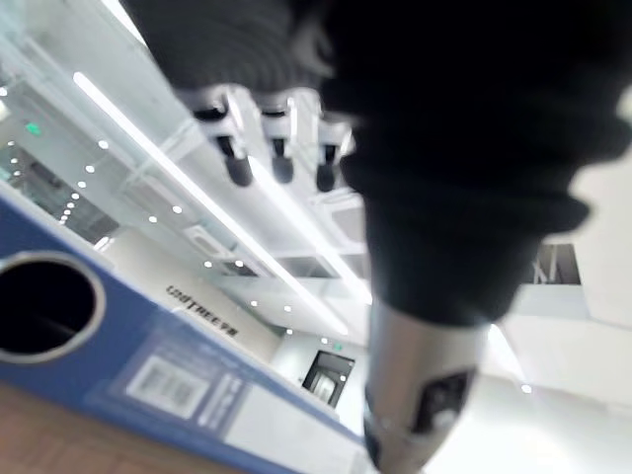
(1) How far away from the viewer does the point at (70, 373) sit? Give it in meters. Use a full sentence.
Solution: Along the camera's viewing axis, the point at (70, 373) is 0.073 m out.
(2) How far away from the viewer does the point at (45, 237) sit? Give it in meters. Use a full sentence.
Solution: Along the camera's viewing axis, the point at (45, 237) is 0.066 m out.
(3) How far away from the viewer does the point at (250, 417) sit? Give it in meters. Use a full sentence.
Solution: Along the camera's viewing axis, the point at (250, 417) is 0.105 m out.
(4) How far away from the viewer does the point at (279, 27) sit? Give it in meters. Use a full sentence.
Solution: Along the camera's viewing axis, the point at (279, 27) is 0.049 m out.
